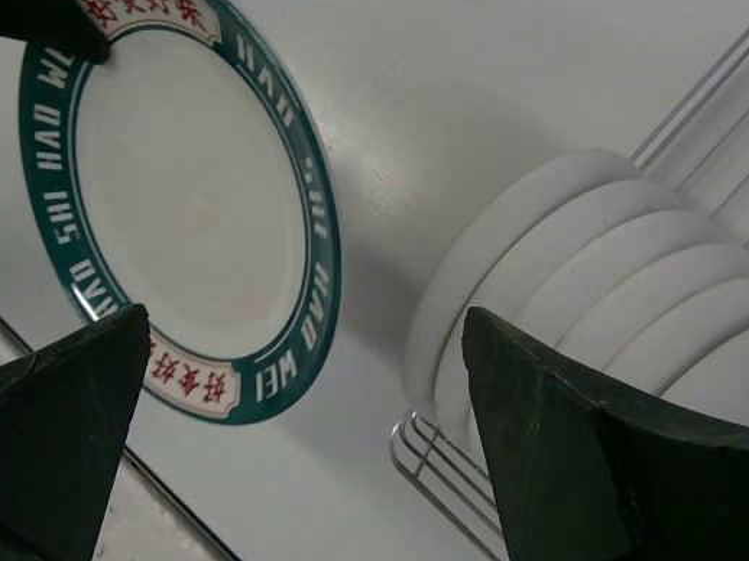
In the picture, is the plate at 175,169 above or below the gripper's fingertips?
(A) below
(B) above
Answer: B
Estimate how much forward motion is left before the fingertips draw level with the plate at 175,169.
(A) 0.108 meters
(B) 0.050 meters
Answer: A
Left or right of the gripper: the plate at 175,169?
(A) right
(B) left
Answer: B
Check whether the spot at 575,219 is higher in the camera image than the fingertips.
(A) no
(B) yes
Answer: B
